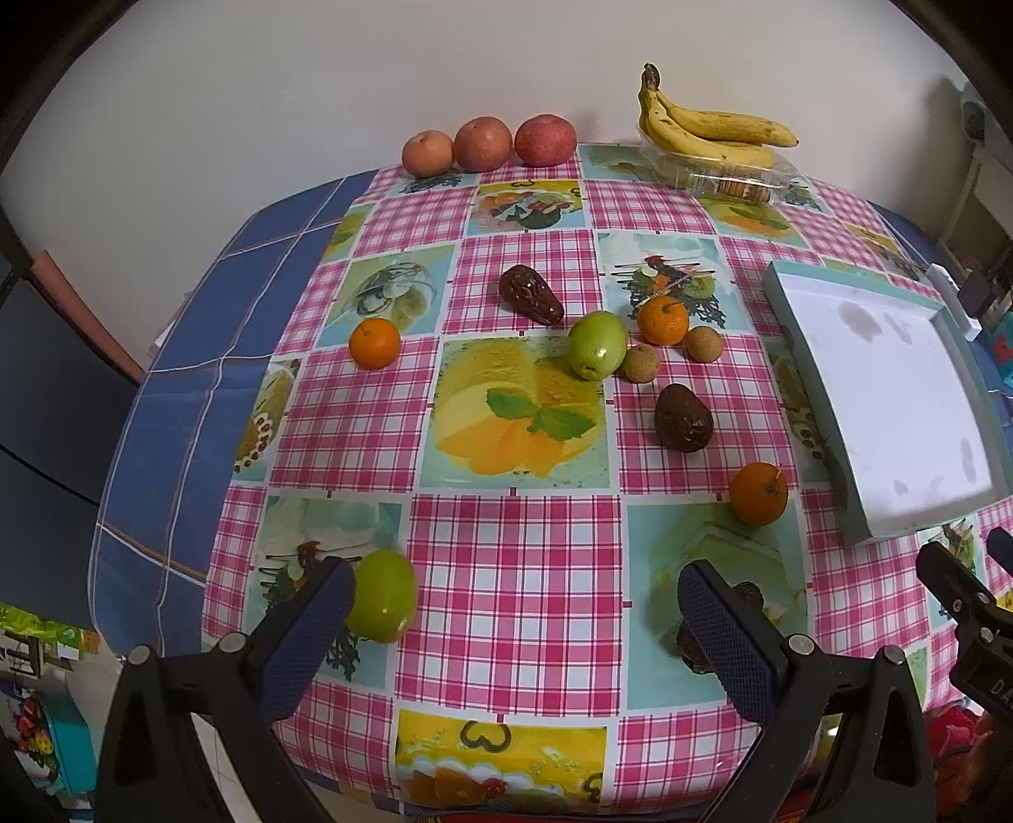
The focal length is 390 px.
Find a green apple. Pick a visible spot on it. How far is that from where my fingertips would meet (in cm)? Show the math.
Where the fingertips would meet: pixel (512, 546), depth ≈ 13.1 cm
Green apple: pixel (599, 338), depth ≈ 22.4 cm
Ahead = object depth - fingertip depth = 22.4 - 13.1 = 9.3 cm
Right of the fingertips ≈ 5.2 cm
Down from the fingertips ≈ -9.9 cm
Straight-line distance = √(ahead² + right² + down²) = √(9.3² + 5.2² + (-9.9)²) = 14.5 cm
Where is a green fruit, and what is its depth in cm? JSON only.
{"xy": [381, 615], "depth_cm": 17.1}
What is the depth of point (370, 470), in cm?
24.2
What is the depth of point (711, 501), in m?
0.205
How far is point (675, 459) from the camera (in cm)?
22.0
